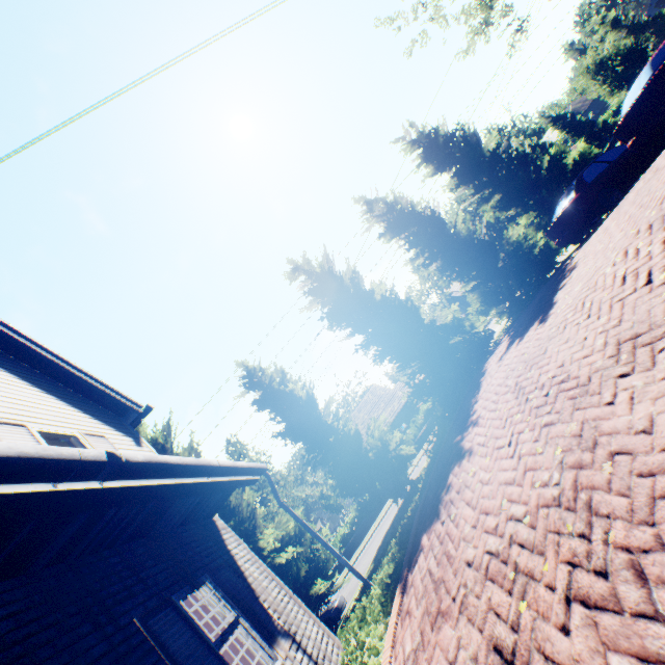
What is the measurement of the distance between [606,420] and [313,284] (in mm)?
14814

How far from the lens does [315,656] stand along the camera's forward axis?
5.30m

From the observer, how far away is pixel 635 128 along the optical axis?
7340 mm

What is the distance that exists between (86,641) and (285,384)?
12223 mm

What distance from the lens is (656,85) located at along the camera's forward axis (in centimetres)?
670

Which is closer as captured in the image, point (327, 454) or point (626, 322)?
point (626, 322)

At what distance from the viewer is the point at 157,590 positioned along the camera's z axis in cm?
415

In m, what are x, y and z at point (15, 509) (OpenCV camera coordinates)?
(-2.18, 1.22, 2.29)

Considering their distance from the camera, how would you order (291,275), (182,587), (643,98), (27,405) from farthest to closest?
(291,275)
(643,98)
(27,405)
(182,587)

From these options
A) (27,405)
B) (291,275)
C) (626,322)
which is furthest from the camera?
(291,275)

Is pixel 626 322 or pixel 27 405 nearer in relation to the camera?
pixel 626 322

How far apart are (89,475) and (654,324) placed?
5.11 m

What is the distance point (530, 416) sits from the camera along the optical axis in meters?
4.42

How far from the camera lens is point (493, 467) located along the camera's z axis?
454cm

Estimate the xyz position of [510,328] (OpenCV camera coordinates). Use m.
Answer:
(6.82, -0.14, 12.73)

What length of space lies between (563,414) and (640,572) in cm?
205

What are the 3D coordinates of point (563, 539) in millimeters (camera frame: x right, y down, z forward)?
(1742, 1562, 2506)

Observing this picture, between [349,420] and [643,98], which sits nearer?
[643,98]

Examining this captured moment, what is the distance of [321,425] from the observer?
1327cm

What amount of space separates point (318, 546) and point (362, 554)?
12420 mm

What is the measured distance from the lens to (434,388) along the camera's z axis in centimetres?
1471

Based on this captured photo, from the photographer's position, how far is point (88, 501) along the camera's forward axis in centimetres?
290

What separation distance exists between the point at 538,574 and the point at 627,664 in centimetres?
96
